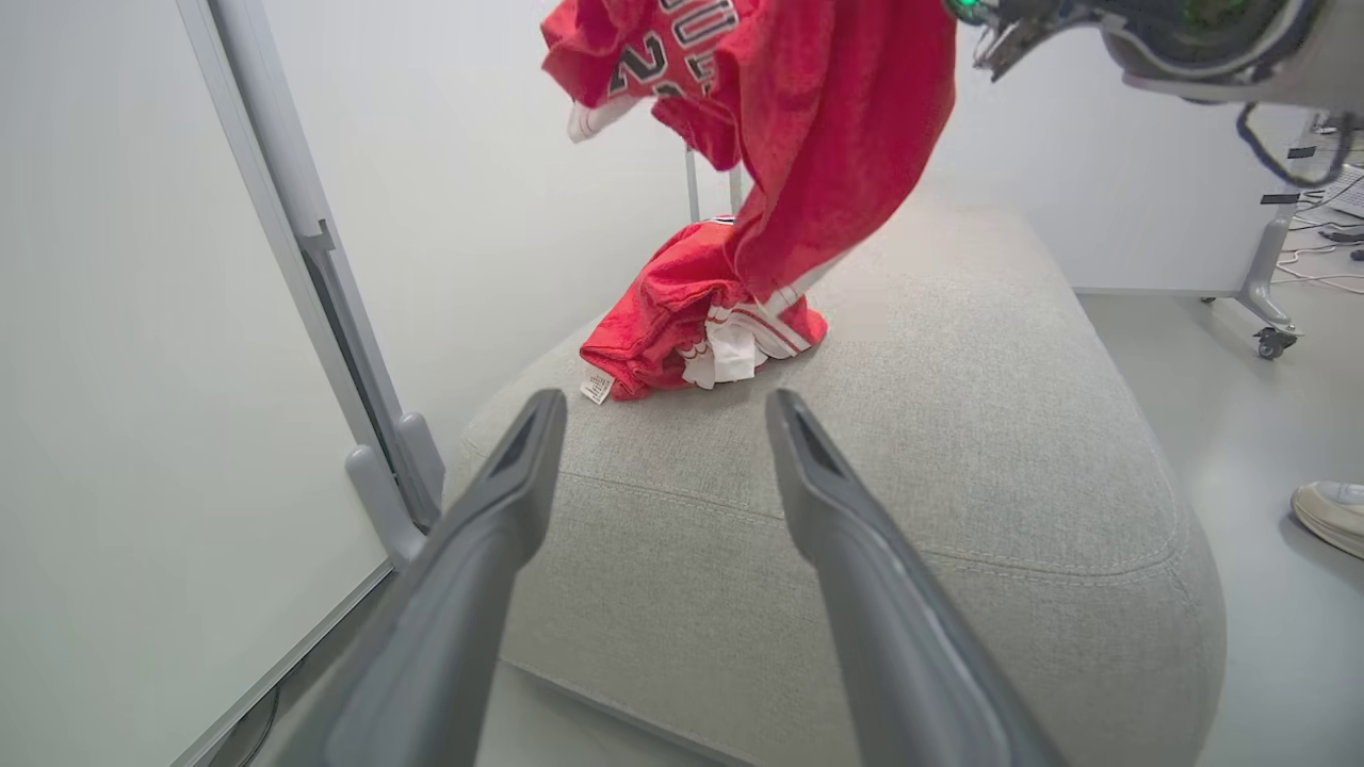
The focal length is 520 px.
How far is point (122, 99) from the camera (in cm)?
40.0
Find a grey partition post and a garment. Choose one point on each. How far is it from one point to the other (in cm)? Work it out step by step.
Grey partition post: at (277, 126), depth: about 51.5 cm
Garment: at (684, 333), depth: about 37.2 cm
Gap in the image plane: about 47.1 cm
Depth gap = 51.5 - 37.2 = 14.3 cm
Total distance = sqrt(gap in the image plane^2 + depth gap^2) = sqrt(47.1^2 + 14.3^2) = 49.2 cm
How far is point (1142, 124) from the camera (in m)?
1.070
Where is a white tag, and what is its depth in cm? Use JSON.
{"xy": [599, 381], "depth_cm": 42.6}
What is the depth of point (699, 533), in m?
0.333
